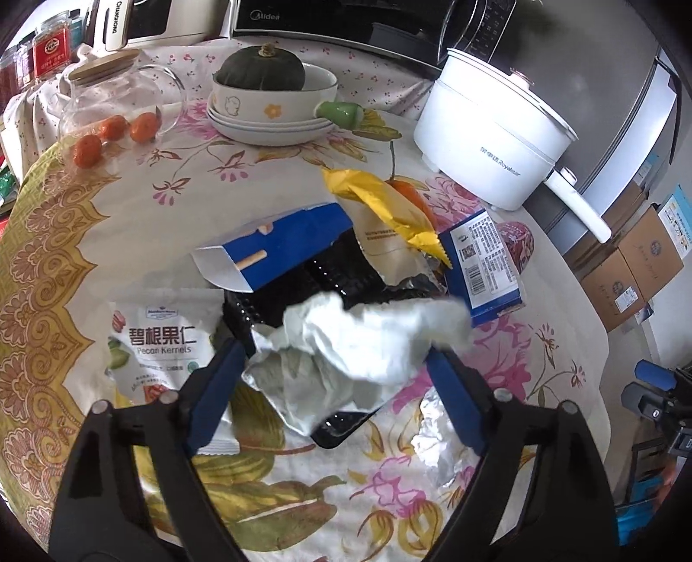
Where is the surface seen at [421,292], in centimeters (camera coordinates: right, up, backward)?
(5.5, -1.3, -16.3)

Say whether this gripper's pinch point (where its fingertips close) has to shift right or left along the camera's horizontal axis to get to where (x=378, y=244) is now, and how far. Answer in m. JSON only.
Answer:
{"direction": "right", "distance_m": 0.025}

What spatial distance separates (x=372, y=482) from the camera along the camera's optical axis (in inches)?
4.70

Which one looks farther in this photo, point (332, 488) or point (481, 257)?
point (481, 257)

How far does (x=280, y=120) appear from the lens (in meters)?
0.234

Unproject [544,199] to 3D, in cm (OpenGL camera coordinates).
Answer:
(46.9, 16.1, -44.1)

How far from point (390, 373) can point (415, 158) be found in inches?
13.51

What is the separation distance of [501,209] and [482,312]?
26.6cm

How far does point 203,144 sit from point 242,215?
13.2cm

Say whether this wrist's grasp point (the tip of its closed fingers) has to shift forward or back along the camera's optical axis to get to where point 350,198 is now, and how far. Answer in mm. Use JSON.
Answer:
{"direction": "forward", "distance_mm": 23}

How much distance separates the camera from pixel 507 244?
0.201m

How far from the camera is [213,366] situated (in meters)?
0.085

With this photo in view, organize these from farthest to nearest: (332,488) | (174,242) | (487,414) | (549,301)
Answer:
1. (549,301)
2. (174,242)
3. (332,488)
4. (487,414)

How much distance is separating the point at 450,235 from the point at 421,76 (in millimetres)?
388

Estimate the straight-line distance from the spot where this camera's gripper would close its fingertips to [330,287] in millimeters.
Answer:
34

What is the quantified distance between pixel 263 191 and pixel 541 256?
38.6cm

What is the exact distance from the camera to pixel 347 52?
320mm

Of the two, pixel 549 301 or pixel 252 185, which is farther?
pixel 549 301

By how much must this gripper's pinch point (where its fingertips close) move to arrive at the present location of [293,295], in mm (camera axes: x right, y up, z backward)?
(-22, 22, -13)

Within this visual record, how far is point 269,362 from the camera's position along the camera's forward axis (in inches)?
4.09

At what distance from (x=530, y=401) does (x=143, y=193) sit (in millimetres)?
397

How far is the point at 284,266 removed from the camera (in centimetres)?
11.2

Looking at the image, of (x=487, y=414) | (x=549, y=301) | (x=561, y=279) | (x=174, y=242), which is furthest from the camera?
(x=561, y=279)

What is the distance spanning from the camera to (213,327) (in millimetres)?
135

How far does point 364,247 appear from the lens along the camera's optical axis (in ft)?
0.461

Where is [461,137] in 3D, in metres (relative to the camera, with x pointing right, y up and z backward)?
(0.160, 0.169, -0.277)

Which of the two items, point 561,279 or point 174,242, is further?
point 561,279
